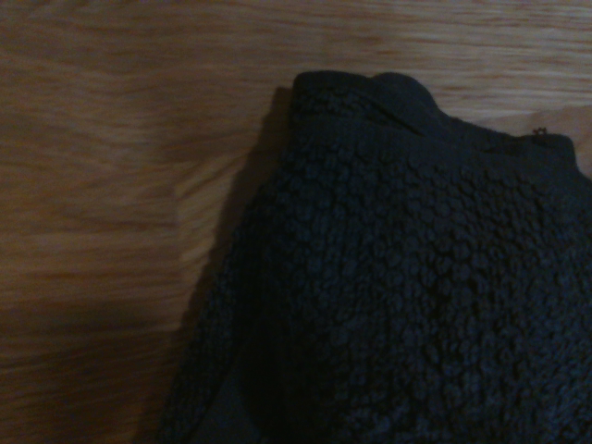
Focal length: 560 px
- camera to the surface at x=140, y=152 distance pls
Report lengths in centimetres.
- Its depth is about 18.0 cm.
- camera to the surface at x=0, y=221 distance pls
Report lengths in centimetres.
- Its depth is about 17.4 cm.
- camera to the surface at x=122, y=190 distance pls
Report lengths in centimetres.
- Its depth is about 18.0 cm.
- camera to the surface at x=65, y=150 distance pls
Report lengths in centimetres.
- Its depth is about 17.9 cm.
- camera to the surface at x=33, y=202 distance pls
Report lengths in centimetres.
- Its depth is about 17.6 cm.
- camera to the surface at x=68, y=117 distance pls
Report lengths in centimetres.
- Its depth is about 18.0 cm.
